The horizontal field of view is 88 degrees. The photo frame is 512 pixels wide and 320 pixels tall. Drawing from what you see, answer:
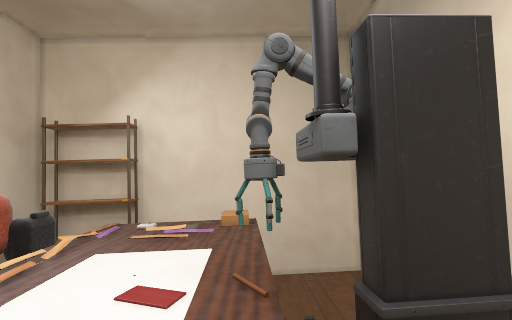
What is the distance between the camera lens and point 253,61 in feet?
9.675

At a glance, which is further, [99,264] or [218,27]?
[218,27]

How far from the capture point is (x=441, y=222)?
1.492ft

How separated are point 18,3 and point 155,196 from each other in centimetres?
204.4

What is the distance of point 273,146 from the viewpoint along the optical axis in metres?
2.913

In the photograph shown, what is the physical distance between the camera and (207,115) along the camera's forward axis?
289.5 centimetres

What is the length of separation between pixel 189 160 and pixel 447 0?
2.438 m

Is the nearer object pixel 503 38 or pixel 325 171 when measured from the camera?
pixel 503 38

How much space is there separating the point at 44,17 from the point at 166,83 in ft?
3.894

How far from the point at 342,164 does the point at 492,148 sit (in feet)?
8.307

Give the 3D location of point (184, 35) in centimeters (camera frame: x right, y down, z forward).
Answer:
(-77.3, -134.6, 289.0)

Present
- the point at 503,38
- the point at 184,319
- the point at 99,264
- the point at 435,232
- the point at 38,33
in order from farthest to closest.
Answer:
the point at 38,33
the point at 503,38
the point at 99,264
the point at 184,319
the point at 435,232

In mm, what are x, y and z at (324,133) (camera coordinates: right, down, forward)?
(123, -48, 481)

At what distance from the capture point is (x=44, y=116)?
2.810 metres

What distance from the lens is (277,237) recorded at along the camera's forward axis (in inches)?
112.86

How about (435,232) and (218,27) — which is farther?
(218,27)

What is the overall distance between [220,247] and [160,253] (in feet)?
0.866

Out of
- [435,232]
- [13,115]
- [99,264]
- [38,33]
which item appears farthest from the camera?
[38,33]

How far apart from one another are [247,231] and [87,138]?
7.317 feet

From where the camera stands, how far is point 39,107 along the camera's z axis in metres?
2.806

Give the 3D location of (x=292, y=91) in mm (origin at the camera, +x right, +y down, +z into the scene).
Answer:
(403, -757, 2954)

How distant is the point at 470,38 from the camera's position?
475 mm

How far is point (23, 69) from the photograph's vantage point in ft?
8.577
